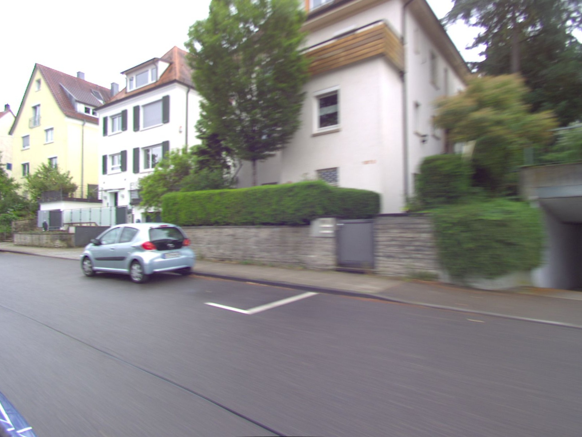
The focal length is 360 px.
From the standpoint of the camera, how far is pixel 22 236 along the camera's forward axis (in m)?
22.0

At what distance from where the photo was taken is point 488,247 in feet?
23.6

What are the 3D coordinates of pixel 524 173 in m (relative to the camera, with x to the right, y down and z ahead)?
(6.03, -1.13, 9.53)

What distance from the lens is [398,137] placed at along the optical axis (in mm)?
13425

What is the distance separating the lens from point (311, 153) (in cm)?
1393

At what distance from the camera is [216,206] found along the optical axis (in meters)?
12.3

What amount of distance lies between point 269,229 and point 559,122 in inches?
294

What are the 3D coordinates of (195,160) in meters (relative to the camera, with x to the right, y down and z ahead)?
(-3.97, -2.35, 15.03)

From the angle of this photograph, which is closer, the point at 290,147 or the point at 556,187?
the point at 556,187

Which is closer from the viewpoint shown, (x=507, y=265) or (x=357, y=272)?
(x=507, y=265)

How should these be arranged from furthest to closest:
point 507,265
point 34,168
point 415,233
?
point 34,168
point 415,233
point 507,265

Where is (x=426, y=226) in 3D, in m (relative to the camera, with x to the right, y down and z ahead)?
(2.96, 0.17, 7.97)

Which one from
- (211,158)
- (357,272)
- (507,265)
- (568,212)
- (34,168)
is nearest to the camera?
(507,265)

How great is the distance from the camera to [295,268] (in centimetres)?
1020

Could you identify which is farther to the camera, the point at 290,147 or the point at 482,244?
the point at 290,147

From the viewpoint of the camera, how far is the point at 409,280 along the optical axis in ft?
26.3

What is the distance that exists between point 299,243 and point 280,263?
89 centimetres

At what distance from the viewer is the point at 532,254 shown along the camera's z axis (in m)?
7.44

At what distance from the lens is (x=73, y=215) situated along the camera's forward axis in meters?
24.5

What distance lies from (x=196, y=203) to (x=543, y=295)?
10.2 m

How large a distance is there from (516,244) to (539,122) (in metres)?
2.88

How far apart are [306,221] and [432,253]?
11.7 ft

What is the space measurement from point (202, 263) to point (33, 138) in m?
34.7
